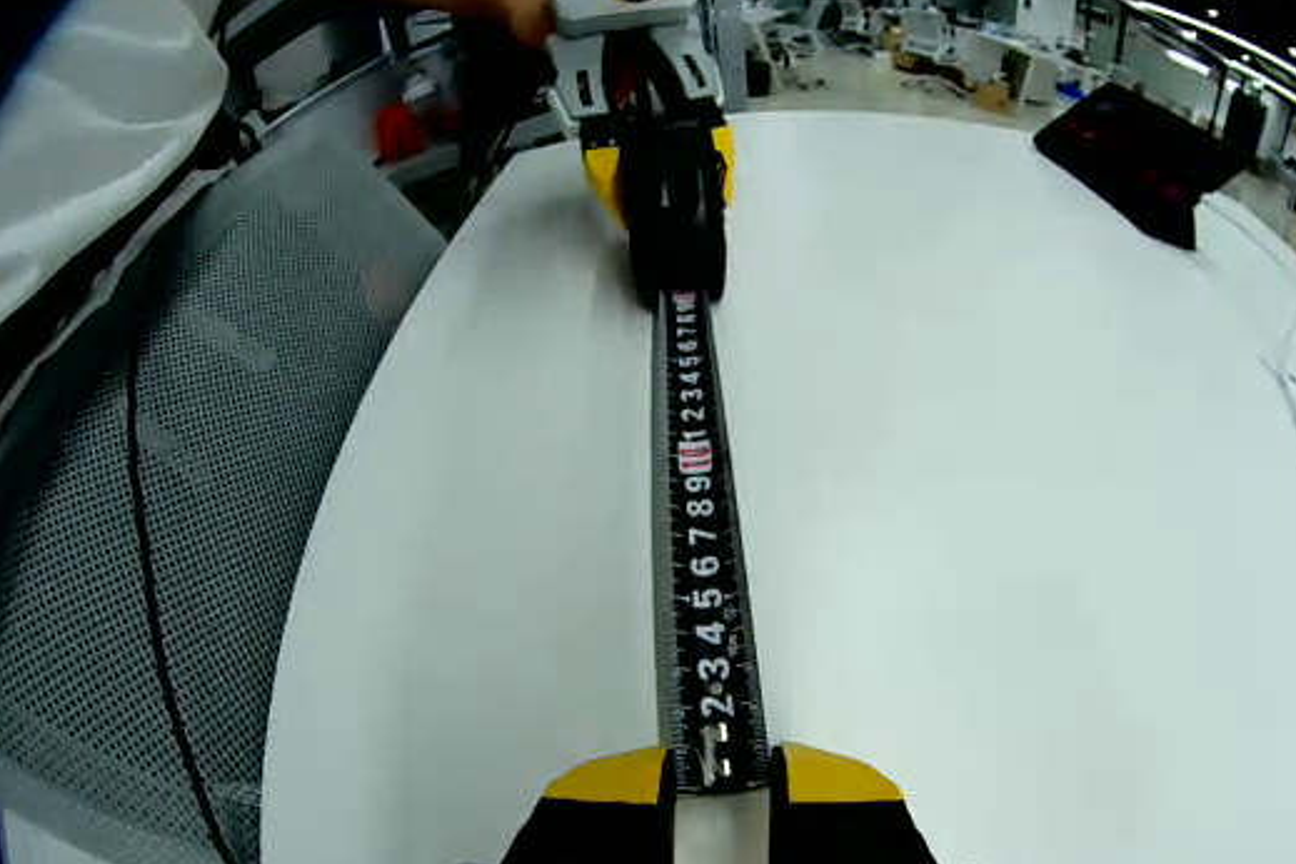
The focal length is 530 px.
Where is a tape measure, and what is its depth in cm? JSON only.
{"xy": [712, 725], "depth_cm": 11.8}
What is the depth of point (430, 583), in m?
0.165
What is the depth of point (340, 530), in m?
0.180
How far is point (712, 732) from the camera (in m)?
0.117
